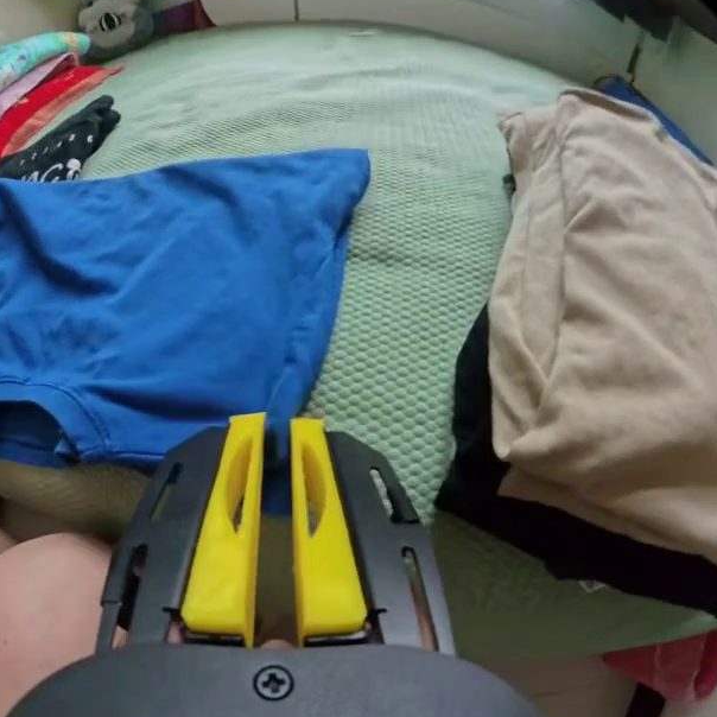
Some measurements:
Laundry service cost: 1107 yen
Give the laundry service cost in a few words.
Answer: 1107 yen
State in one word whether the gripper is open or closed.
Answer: Open
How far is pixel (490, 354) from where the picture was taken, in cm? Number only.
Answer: 16.4
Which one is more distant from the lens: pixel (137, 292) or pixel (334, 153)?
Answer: pixel (334, 153)
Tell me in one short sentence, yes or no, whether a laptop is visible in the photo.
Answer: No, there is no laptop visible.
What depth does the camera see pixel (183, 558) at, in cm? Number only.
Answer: 5.5
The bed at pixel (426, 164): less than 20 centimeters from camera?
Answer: No
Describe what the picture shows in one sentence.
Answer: A gripper with yellow fingers is held over a pale green textured surface with a blue garment on the left, a pile of beige and black fabric on the right, and more colourful fabric items in the background.
